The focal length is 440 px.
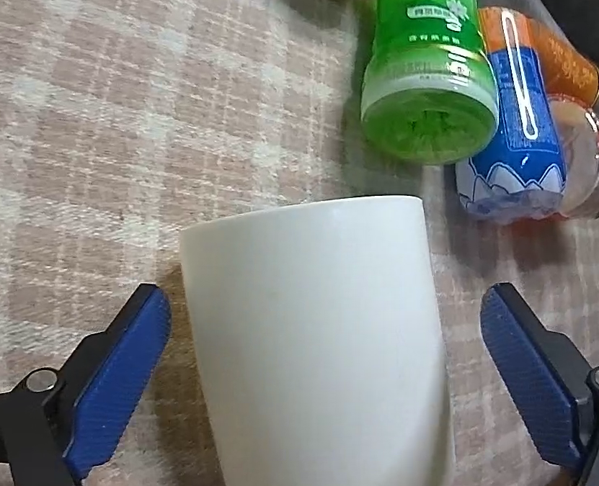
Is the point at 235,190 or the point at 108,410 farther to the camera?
the point at 235,190

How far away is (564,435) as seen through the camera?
2.63 inches

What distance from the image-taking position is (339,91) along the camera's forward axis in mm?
212

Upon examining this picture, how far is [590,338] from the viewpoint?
35.4 centimetres

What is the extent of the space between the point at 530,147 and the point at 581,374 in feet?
0.552

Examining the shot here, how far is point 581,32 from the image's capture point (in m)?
0.392

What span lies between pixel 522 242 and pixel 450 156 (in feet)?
0.433

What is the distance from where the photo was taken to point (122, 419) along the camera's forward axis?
0.088 m

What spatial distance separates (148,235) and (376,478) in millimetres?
103

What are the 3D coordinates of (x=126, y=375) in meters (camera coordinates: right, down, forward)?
(-0.040, 0.032, 0.094)

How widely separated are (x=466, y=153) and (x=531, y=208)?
57 millimetres

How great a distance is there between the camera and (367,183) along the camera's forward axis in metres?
0.213

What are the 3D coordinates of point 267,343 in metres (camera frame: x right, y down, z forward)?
(-0.007, 0.023, 0.101)

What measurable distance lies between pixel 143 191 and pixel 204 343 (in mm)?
62

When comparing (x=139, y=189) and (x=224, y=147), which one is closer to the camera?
(x=139, y=189)

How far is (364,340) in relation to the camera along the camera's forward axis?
10.0 centimetres

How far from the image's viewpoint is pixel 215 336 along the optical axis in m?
0.110

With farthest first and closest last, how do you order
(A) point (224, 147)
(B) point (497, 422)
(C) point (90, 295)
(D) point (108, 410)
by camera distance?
(B) point (497, 422)
(A) point (224, 147)
(C) point (90, 295)
(D) point (108, 410)

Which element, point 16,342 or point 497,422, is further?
point 497,422

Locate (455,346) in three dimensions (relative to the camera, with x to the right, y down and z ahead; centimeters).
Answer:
(8.4, 5.9, 23.0)

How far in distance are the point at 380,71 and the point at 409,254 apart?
10.9cm

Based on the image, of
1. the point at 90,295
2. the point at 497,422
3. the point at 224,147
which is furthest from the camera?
the point at 497,422

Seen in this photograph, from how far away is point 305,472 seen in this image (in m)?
0.098
